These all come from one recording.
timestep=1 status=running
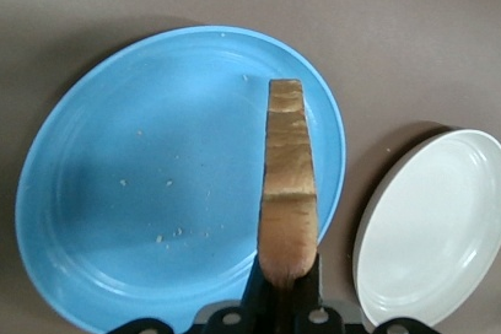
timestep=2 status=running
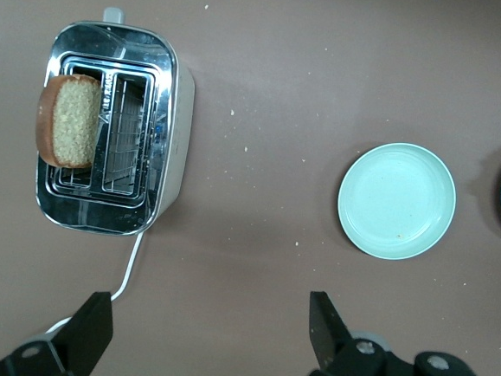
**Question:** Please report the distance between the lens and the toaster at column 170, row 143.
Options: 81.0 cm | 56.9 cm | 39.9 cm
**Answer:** 39.9 cm

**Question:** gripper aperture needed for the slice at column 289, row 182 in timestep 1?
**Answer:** 1.5 cm.

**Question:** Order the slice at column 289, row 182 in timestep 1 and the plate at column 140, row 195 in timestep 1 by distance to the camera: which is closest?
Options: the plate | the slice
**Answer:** the slice

